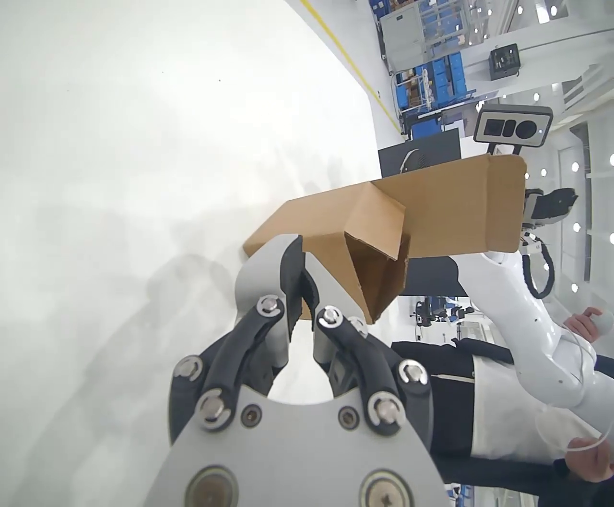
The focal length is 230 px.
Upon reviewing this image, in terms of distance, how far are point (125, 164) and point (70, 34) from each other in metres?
0.066

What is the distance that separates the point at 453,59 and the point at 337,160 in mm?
6971

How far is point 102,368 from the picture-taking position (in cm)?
9.9

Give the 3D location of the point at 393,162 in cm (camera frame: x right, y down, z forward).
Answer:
(43.9, -44.1, 105.7)

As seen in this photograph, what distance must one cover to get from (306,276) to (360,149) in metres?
0.417

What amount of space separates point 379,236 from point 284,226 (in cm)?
7.0

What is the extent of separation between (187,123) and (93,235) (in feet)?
0.304

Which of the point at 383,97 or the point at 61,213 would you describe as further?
the point at 383,97

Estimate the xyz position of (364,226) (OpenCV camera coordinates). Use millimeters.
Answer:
(41, -19, 146)

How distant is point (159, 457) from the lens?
113 mm

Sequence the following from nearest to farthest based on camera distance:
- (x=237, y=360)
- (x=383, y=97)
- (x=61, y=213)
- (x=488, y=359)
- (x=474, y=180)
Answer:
(x=237, y=360), (x=61, y=213), (x=474, y=180), (x=488, y=359), (x=383, y=97)

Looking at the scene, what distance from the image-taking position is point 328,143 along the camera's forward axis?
33.0cm

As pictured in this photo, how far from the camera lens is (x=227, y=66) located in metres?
0.177

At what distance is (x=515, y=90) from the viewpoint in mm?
4838

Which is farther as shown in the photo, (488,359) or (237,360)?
(488,359)

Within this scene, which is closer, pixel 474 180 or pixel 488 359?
pixel 474 180

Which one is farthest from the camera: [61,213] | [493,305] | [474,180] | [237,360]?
[493,305]

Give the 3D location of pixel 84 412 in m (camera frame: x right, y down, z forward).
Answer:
(-0.094, 0.068, 0.091)

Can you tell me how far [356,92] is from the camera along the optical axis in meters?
0.457

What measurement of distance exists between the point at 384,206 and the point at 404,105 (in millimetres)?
6986

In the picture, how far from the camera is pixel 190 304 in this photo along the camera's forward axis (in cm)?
13.9

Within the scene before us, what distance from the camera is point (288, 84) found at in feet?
0.816

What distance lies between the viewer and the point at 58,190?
91 mm
